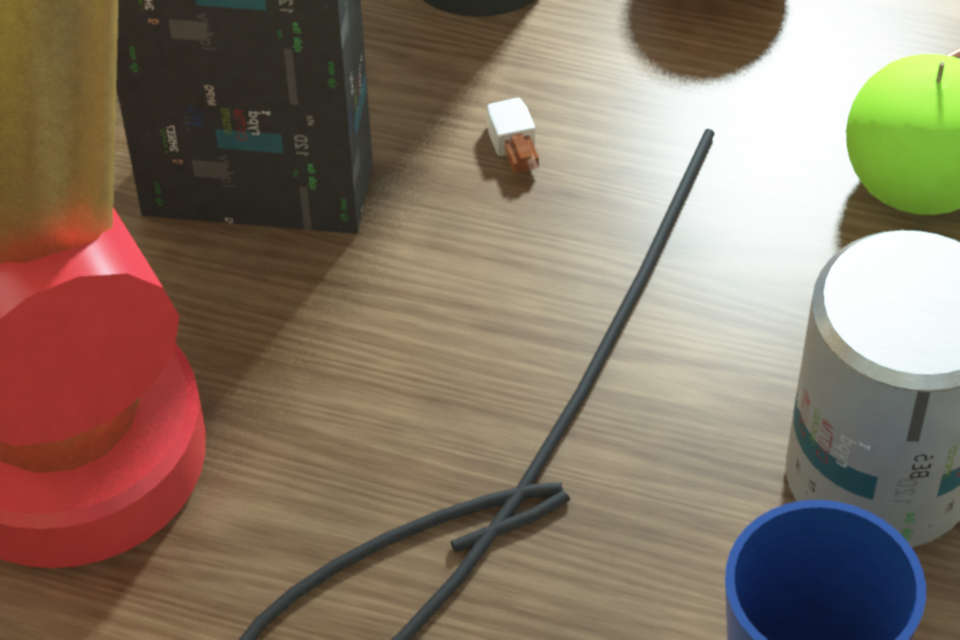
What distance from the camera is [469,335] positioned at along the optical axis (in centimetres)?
93.1

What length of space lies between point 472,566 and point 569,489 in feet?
0.18

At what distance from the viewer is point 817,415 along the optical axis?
821 millimetres

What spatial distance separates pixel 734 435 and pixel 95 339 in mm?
267

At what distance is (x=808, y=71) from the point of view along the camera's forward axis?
3.366 ft

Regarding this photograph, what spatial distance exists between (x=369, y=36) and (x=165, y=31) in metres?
0.18

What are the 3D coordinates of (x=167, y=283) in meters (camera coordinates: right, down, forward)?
(-0.133, -0.016, 0.951)

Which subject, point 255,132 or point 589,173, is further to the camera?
point 589,173

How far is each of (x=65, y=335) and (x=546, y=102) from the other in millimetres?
318

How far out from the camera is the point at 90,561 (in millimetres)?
857

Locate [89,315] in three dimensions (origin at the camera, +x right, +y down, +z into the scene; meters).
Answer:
(-0.135, -0.002, 0.769)

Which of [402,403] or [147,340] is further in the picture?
[402,403]

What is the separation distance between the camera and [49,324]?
762mm

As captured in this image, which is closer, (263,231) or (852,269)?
(852,269)

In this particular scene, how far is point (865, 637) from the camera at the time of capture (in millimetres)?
776

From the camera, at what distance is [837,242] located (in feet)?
3.15

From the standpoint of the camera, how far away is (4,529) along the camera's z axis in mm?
840
